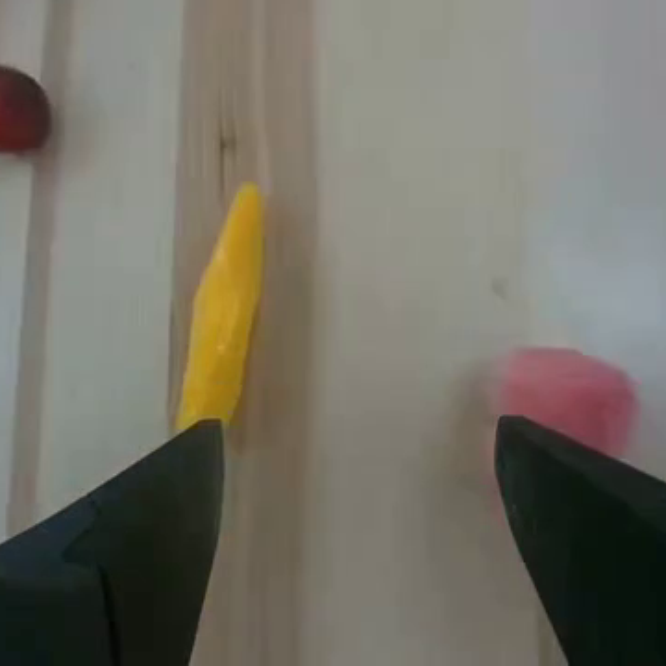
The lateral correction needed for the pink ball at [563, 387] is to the right.
